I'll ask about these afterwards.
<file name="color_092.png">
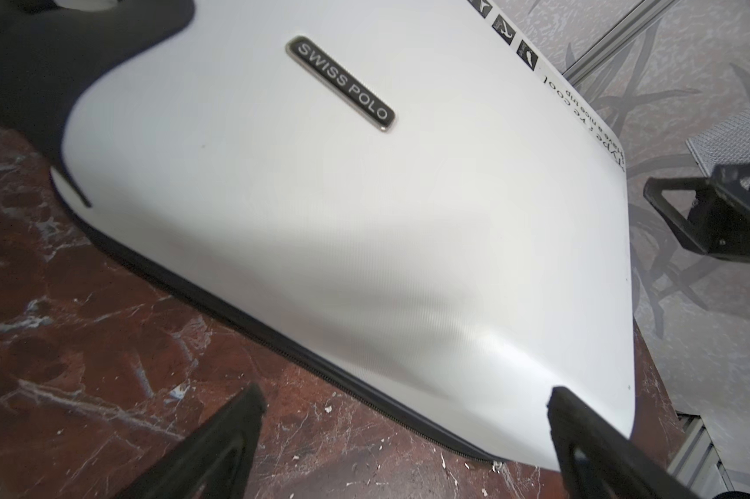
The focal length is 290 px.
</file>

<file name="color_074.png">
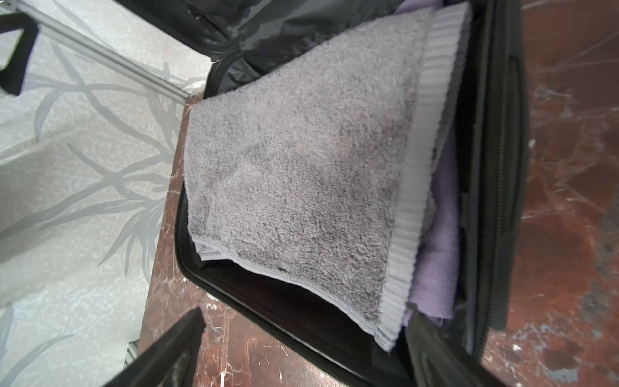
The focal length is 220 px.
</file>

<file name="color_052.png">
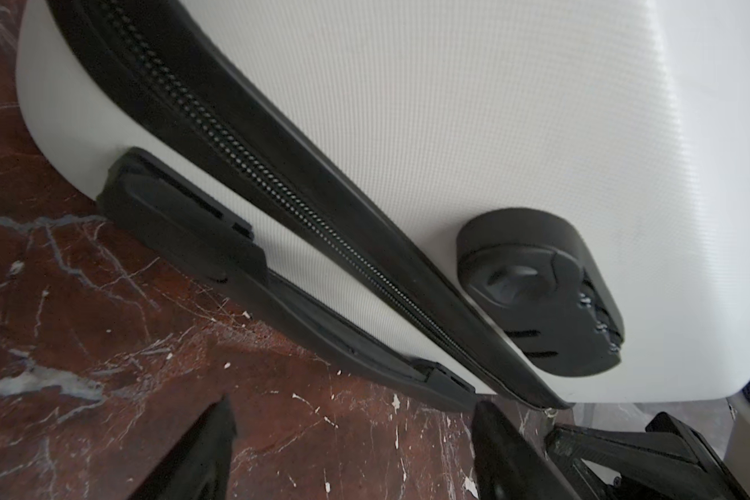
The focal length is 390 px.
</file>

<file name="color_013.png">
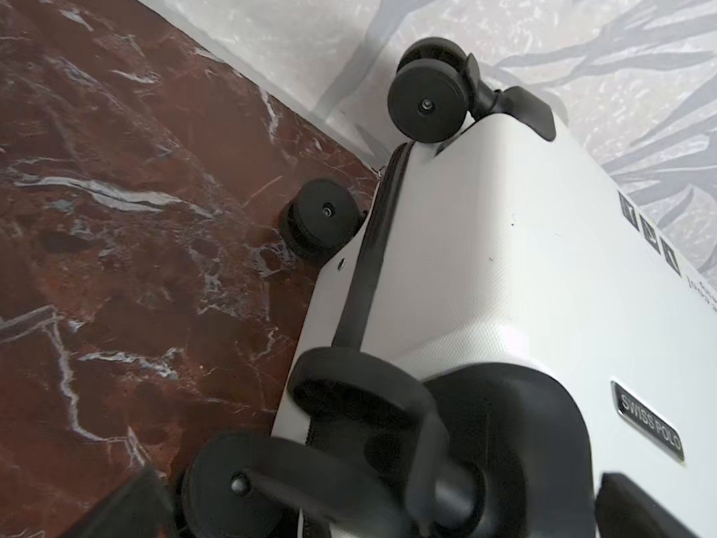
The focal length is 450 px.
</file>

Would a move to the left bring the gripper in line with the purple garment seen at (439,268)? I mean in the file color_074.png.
no

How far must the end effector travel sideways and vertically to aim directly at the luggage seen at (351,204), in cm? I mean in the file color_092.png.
left by 2.2 centimetres and up by 4.3 centimetres

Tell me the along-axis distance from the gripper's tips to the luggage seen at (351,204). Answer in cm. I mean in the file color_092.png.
5.8 centimetres

